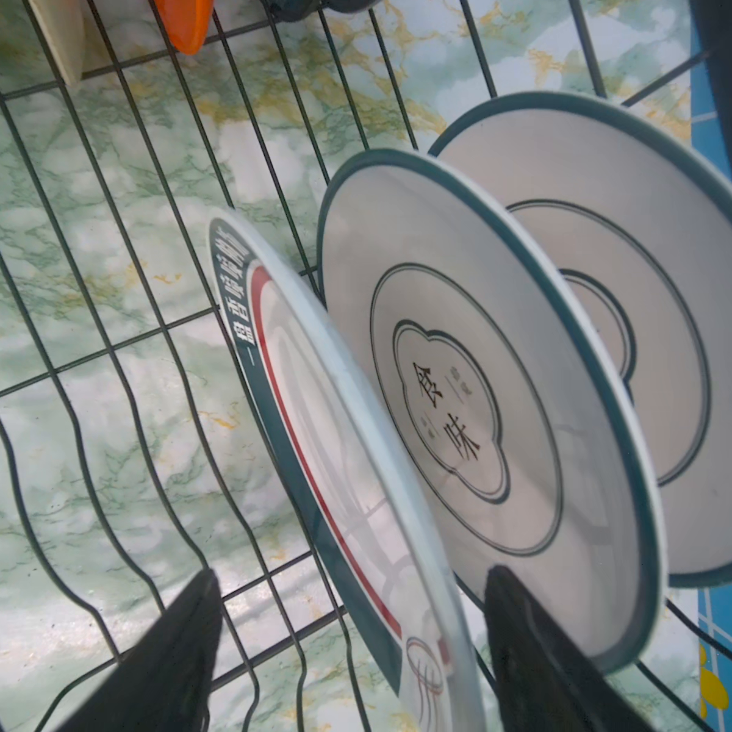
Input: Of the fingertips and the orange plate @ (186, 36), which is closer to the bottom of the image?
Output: the fingertips
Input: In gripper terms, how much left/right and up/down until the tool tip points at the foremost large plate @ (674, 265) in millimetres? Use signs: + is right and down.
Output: (83, -61)
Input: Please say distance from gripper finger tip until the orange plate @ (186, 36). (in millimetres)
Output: 213
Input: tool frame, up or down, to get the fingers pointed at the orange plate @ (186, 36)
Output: up
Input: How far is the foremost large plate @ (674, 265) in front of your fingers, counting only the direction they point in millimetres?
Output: 41
